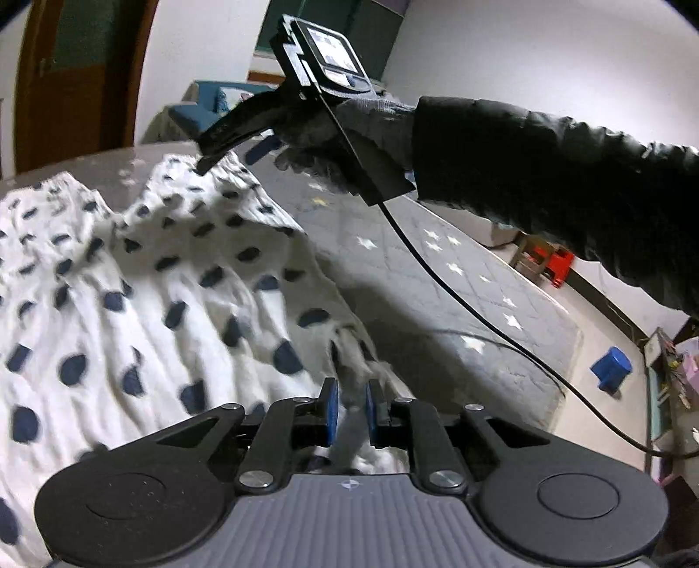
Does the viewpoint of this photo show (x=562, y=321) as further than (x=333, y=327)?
Yes

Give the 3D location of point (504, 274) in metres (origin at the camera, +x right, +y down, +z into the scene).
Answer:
(0.199, -0.045, 0.394)

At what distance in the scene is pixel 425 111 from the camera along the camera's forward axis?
0.21m

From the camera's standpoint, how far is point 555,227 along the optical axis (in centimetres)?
21.1

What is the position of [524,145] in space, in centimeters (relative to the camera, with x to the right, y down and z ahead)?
(12.2, -11.7, 18.7)

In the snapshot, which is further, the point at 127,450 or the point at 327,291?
the point at 327,291

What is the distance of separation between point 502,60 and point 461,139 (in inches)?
126.73

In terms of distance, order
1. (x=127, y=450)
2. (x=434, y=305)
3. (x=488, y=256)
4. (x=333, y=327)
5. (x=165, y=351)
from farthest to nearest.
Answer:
1. (x=488, y=256)
2. (x=434, y=305)
3. (x=333, y=327)
4. (x=165, y=351)
5. (x=127, y=450)

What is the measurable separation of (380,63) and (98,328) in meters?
4.04

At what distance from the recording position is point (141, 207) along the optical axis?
0.28m

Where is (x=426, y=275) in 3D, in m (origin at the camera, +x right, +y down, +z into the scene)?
(0.074, -0.034, 0.323)

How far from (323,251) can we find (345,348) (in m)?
0.12

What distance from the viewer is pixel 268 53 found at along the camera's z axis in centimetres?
207.7

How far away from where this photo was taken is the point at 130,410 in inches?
5.06

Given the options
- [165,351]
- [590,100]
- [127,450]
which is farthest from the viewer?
[590,100]

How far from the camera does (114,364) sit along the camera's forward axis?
0.446ft

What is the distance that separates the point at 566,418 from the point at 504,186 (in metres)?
1.45

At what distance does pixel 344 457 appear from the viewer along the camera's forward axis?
0.15m

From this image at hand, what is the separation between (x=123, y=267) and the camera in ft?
0.67

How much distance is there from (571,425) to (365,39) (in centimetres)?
384.6

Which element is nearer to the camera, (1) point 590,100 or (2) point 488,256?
(2) point 488,256

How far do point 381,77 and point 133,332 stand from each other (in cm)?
405.2

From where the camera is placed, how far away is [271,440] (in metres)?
0.07
